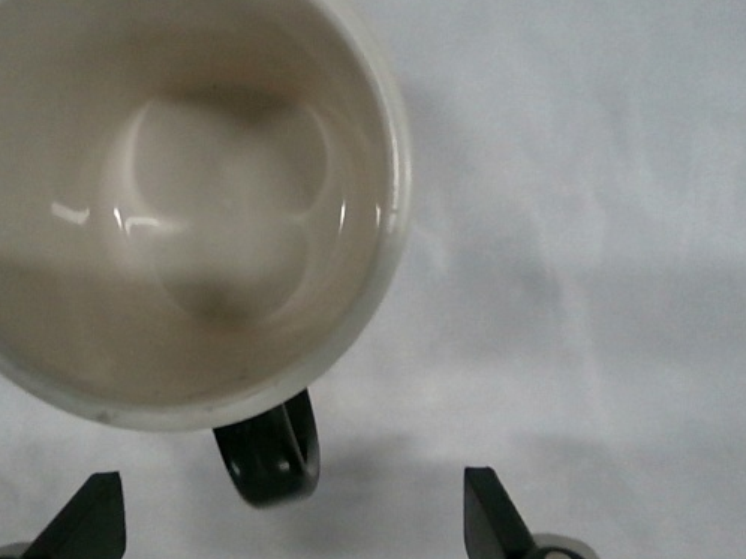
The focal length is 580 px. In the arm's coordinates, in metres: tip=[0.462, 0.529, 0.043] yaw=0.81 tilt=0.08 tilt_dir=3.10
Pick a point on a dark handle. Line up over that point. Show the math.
Dark handle: pixel (270, 453)
Spot straight below the gripper: (304, 443)
Gap right in the image ≈ -0.002 m
Gap up in the image ≈ 0.022 m
Image right, in the arm's axes = (cos(yaw), sin(yaw)) = (cos(0.81), sin(0.81)) = (0.689, 0.724)
Image up, in the arm's axes = (-sin(yaw), cos(yaw)) = (-0.724, 0.689)
Move = gap right × image right + gap up × image up = -0.002 × (0.689, 0.724) + 0.022 × (-0.724, 0.689) = (-0.017, 0.014) m
Target = tip + move = (0.462, 0.529) + (-0.017, 0.014) = (0.445, 0.543) m
Length of the move = √((-0.017)² + 0.014²) = 0.022 m
Lined up before moving (within 0.02 m)? 0.022 ≥ 0.02, so no
